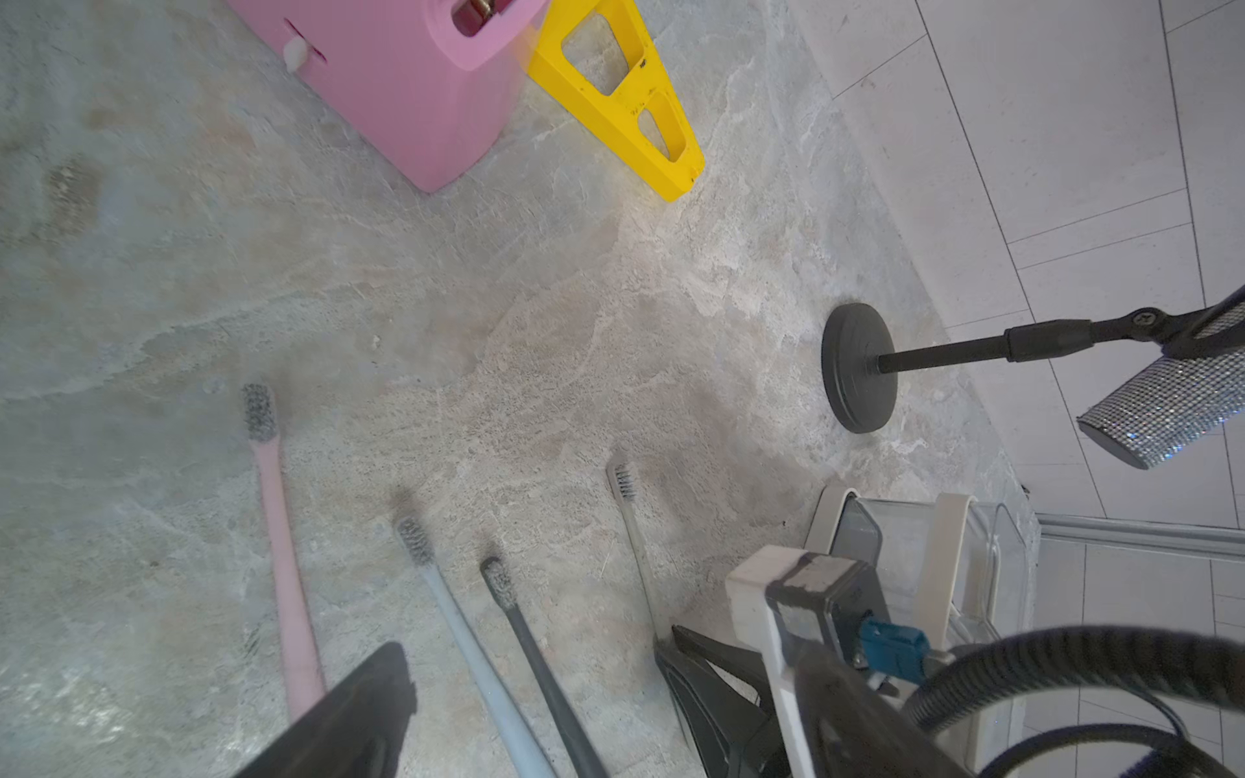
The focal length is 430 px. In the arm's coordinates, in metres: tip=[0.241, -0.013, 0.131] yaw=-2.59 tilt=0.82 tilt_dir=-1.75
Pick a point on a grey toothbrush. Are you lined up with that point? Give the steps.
Grey toothbrush: pixel (495, 576)
Where the gripper would land if it went straight down: (447, 558)
Offset right in the picture ≈ 0.021 m
Offset up in the picture ≈ -0.011 m
Picture right, in the arm's axes = (cos(yaw), sin(yaw)) = (cos(-2.59), sin(-2.59)) = (-0.852, -0.524)
Picture up, in the arm's axes = (-sin(yaw), cos(yaw)) = (0.524, -0.852)
Move = offset right * picture right + offset up * picture up = 0.021 * (-0.852, -0.524) + (-0.011) * (0.524, -0.852) = (-0.024, -0.002) m
New position = tip + move = (0.241, -0.013) + (-0.024, -0.002) = (0.217, -0.015) m
Length of the move = sqrt((-0.024)^2 + (-0.002)^2) = 0.024 m
Lined up (within 0.02 m)? 0.024 >= 0.02, so no
